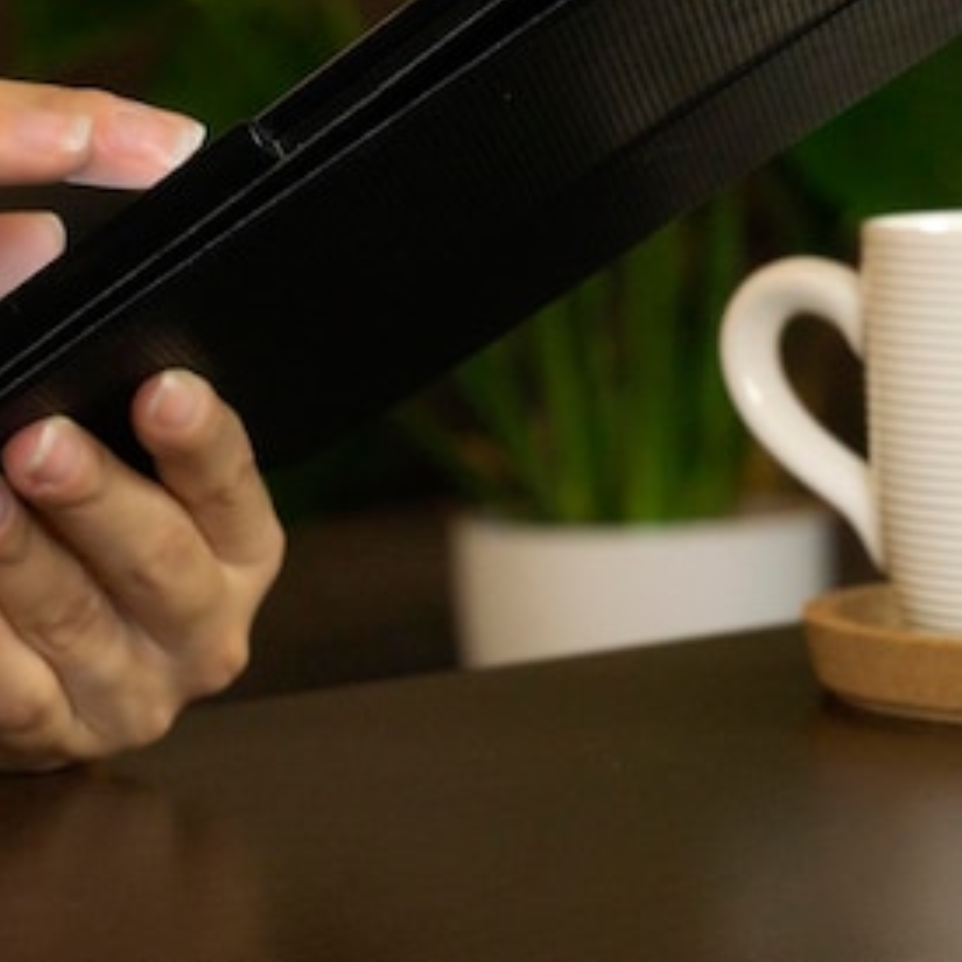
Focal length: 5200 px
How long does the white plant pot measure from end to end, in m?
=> 0.14 metres.
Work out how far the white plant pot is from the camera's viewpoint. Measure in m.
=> 1.83 metres.
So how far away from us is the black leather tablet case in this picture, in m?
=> 0.93 metres.
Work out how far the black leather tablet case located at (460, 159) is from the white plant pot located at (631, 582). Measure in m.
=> 0.92 metres.
